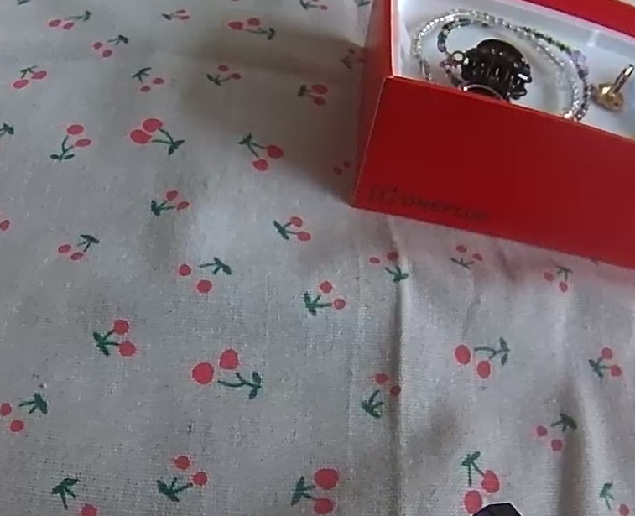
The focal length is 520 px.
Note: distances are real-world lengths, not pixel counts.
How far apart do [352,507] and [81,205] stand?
123 millimetres

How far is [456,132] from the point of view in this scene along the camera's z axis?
0.546 feet

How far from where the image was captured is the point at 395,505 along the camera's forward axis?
15.3 centimetres

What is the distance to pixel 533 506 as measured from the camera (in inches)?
6.25

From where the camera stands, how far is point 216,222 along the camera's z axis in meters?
0.189

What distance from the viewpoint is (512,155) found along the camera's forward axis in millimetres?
170

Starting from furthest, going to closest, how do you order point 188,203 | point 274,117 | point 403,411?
1. point 274,117
2. point 188,203
3. point 403,411

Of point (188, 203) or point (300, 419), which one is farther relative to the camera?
point (188, 203)

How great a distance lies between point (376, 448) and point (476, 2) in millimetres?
168

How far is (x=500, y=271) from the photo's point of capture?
0.656 ft

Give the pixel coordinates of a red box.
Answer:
(566,202)

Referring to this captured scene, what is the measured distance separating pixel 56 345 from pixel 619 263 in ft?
0.619

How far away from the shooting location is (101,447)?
15.0cm

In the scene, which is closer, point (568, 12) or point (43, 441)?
point (43, 441)

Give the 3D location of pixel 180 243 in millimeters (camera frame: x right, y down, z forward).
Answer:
(-41, -5, 183)

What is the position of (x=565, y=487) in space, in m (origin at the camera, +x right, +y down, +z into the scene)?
(0.076, 0.065, 0.163)

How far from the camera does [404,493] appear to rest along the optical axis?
0.508ft

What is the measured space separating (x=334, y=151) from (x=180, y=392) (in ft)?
0.336
